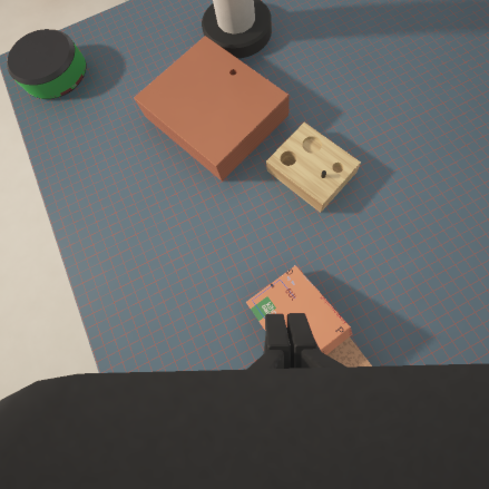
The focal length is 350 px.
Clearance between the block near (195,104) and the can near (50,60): 4.1 inches
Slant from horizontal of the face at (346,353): 0°
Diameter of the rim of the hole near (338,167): 0.5 inches
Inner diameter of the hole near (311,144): 0.8 inches
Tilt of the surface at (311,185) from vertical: 89°
